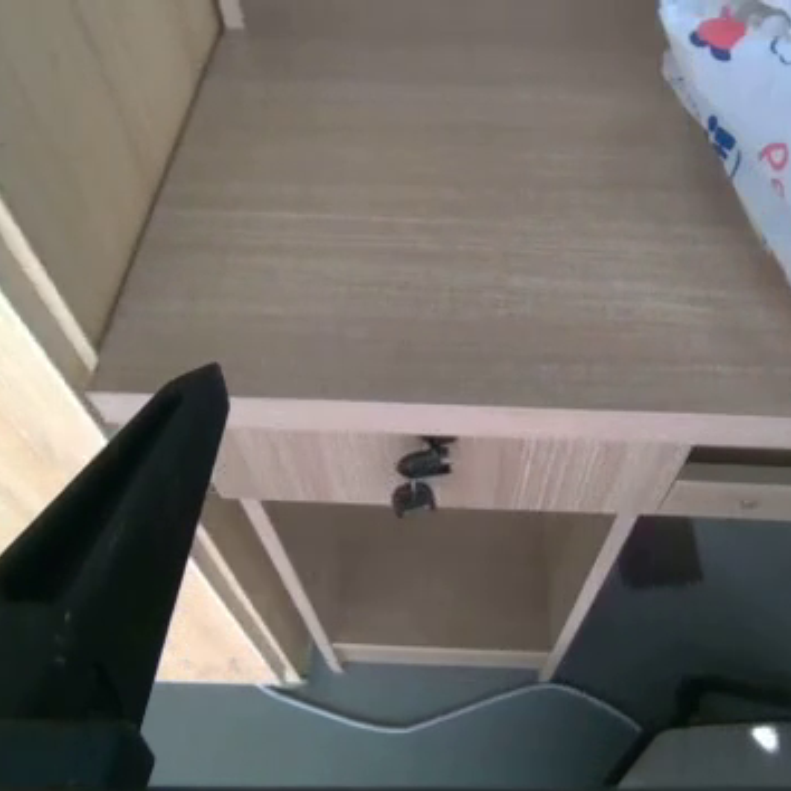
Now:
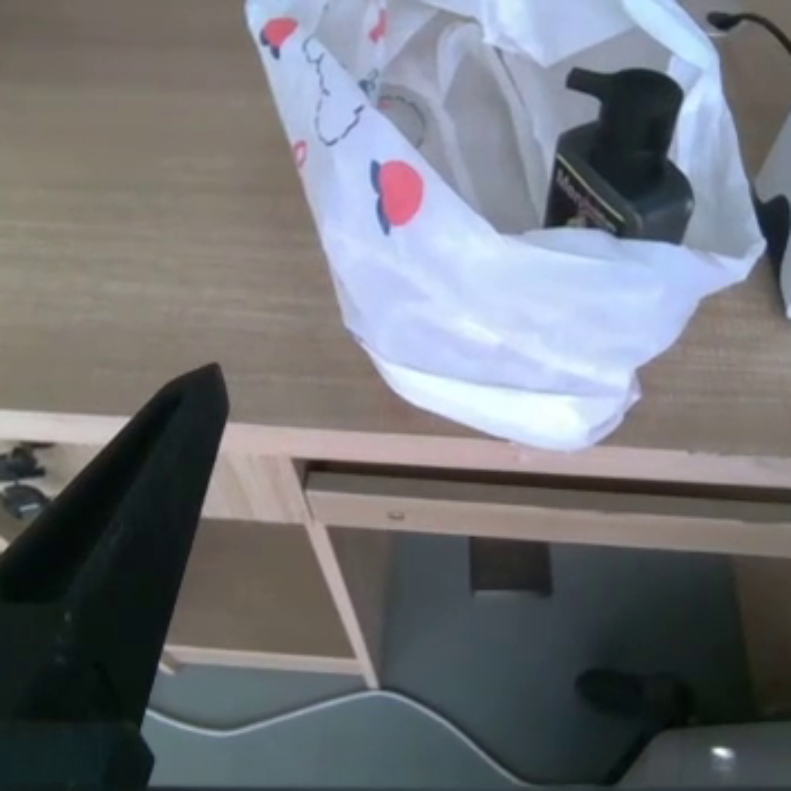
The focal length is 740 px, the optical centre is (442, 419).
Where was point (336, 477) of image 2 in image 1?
[705, 466]
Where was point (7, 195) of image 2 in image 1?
[373, 193]
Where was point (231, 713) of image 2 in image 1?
[406, 711]
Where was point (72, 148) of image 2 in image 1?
[416, 146]
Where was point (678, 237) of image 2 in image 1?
out of view
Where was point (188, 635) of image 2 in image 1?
[373, 633]
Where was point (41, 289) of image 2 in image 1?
[449, 285]
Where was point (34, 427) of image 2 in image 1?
[485, 422]
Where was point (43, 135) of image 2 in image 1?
[382, 133]
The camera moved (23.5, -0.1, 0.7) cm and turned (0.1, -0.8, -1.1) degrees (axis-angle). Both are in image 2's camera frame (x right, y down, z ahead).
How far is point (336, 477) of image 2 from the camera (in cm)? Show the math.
In image 1: (705, 466)
Lens distortion: small
Without the rotation = (705, 466) rotated by (-0.1, 0.8, 1.1) degrees = (716, 473)
Disparity in x = 716 - 336 = 380 px
Pixels from centre = 716 - 442 = 274 px
Depth = (focal length * move right - pixels from centre * move ahead) / disparity = (740 * 23.5 - 274 * 0.7) / 380 = (17390 - 191.8) / 380 = 17198.2 / 380 = 45.3 cm
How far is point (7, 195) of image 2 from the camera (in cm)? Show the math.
In image 1: (373, 193)
Lens distortion: small
Without the rotation = (373, 193) rotated by (-0.1, 0.8, 1.1) degrees = (388, 193)
Disparity in x = 388 - 7 = 381 px
Pixels from centre = 388 - 442 = -54 px
Depth = (focal length * move right - pixels from centre * move ahead) / disparity = (740 * 23.5 - (-54) * 0.7) / 381 = (17390 - (-37.8)) / 381 = 17427.8 / 381 = 45.7 cm
